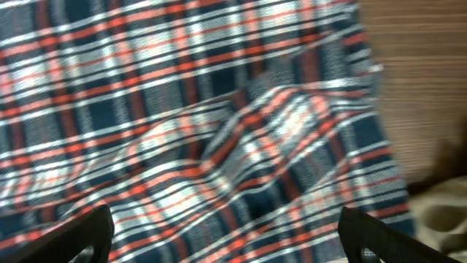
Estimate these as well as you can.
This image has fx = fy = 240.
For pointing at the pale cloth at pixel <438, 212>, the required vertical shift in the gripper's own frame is down.
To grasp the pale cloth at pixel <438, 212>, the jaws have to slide right.
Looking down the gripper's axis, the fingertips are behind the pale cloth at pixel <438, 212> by 6 centimetres.
